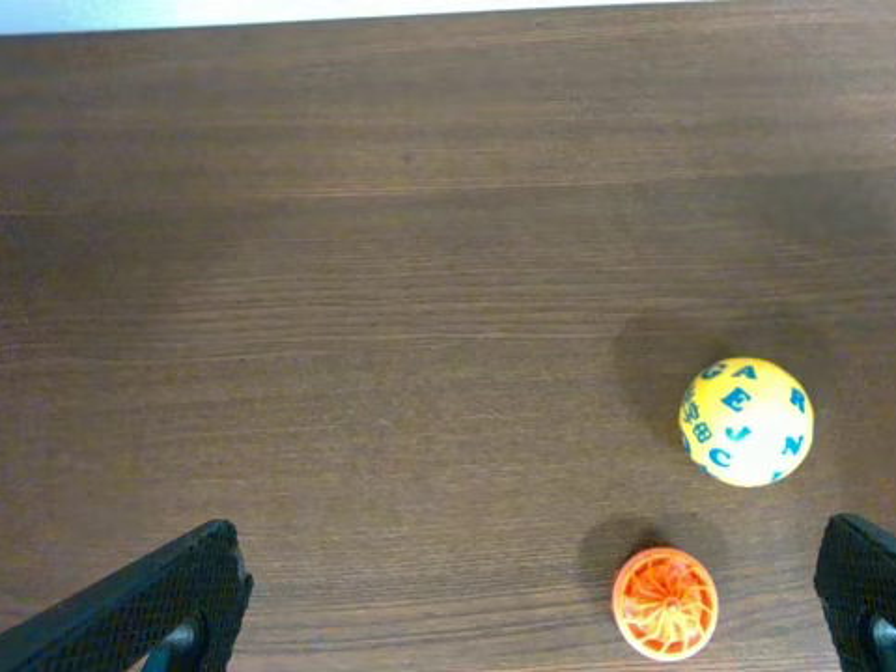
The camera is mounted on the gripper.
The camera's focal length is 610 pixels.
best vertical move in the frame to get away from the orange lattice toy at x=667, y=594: up
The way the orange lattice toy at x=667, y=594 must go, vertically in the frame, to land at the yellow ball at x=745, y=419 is up.
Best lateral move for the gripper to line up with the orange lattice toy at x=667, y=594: right.
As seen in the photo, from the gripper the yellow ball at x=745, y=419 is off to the right.
